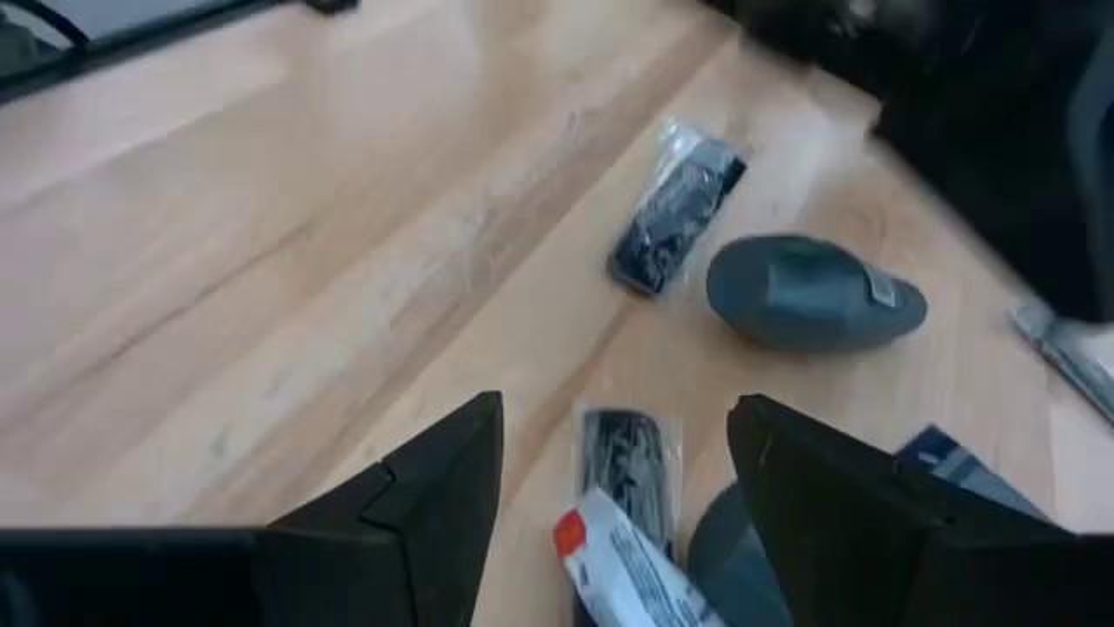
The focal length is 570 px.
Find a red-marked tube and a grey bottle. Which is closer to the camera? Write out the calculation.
Red-marked tube: at (618, 566), depth ≈ 14.0 cm
Grey bottle: at (810, 293), depth ≈ 20.7 cm
Comparison: 14.0 < 20.7
Answer: red-marked tube
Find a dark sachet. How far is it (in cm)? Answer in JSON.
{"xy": [676, 206], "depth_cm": 27.1}
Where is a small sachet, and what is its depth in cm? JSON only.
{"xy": [624, 457], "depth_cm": 17.9}
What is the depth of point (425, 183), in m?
0.238
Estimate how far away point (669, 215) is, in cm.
26.5
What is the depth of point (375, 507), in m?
0.063
